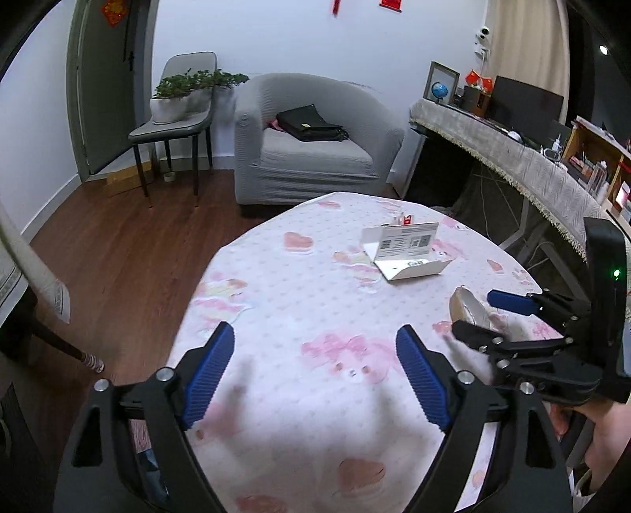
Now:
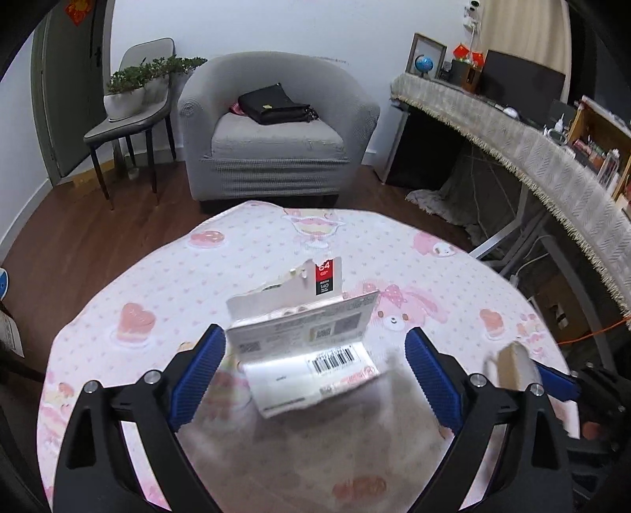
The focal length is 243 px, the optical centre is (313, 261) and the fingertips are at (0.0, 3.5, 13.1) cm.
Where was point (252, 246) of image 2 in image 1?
[358, 211]
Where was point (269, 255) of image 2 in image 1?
[369, 217]
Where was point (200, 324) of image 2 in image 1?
[343, 243]
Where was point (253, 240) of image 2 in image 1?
[358, 209]
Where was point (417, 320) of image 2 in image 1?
[452, 255]
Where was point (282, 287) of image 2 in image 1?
[389, 225]
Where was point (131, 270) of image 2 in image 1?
[281, 216]
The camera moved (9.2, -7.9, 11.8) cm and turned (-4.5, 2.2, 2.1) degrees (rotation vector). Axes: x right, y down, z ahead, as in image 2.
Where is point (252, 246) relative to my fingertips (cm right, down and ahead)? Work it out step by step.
Match in image 1: (358, 211)
Lens distortion: small
With the camera's turn undone = (358, 211) rotated by (4.5, -2.2, -2.1) degrees = (347, 190)
Shift in x = 347 - 252 = 95 px
Pixels from centre = 347 - 313 = 34 px
Depth = (focal length * move right - pixels from centre * move ahead) / shift = (243 * 9.2 - 34 * 11.8) / 95 = (2235.6 - 401.2) / 95 = 1834.4 / 95 = 19.3 cm
Right of the camera ≈ -5.0 cm
Down from the camera ≈ -1.3 cm
From the fingertips = (right, down, depth) - fingertips = (-5.0, -1.3, 19.3) - (0.0, 3.5, 13.1) = (-5.0, -4.8, 6.2) cm
If I closed now, would that point be between the fingertips? no
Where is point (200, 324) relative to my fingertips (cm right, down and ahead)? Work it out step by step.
Match in image 1: (343, 243)
Lens distortion: too large to triangulate
Depth ≈ 13.6 cm
Right of the camera ≈ -7.1 cm
Down from the camera ≈ 3.9 cm
From the fingertips = (right, down, depth) - fingertips = (-7.1, 3.9, 13.6) - (0.0, 3.5, 13.1) = (-7.1, 0.4, 0.5) cm
If I closed now, would that point be between the fingertips? no
